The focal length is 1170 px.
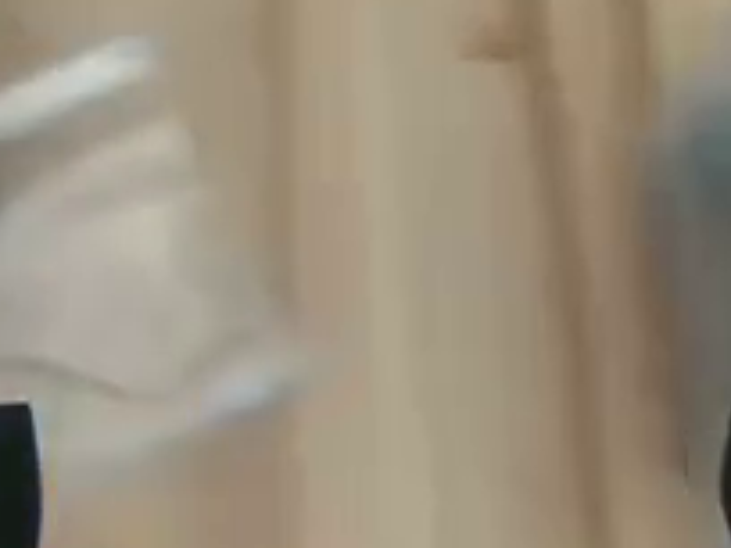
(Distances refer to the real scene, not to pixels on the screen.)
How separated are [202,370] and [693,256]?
0.666ft

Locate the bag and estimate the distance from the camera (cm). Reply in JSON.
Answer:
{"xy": [41, 281], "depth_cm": 41.5}

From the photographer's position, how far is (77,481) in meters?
0.399

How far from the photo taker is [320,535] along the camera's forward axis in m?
0.418

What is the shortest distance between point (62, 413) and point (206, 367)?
0.054 meters

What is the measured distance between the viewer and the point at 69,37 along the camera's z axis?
441 millimetres

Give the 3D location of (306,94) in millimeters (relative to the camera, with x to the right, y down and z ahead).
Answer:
(-25, -72, 462)

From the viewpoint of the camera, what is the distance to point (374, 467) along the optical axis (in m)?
0.430

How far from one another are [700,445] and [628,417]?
0.104 ft

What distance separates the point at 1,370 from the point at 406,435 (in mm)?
151

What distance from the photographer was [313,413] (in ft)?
1.409

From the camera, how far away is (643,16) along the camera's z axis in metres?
0.514

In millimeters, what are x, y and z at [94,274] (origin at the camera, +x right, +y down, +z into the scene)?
(-101, 0, 421)

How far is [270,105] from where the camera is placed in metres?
0.457

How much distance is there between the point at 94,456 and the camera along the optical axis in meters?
0.403
